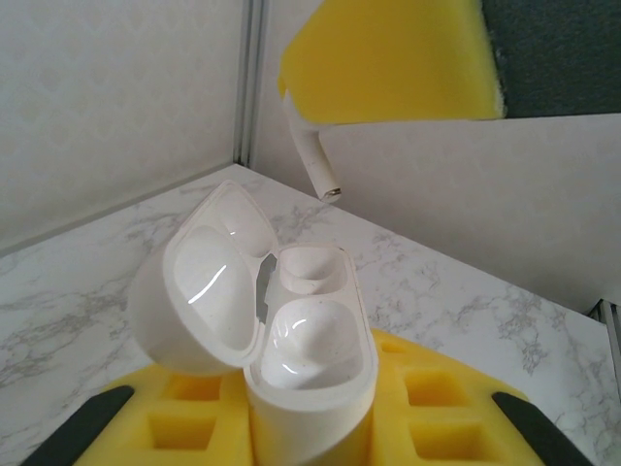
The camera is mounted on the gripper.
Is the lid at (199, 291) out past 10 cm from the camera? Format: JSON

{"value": false}

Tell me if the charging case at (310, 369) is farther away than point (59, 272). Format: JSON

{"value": false}

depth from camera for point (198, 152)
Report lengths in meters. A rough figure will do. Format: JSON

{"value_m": 0.76}

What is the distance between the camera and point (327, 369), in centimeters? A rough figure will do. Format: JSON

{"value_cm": 6}

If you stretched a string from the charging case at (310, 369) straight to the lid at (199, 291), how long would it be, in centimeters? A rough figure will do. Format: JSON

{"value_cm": 2}

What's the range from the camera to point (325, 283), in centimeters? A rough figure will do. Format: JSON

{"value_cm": 8}

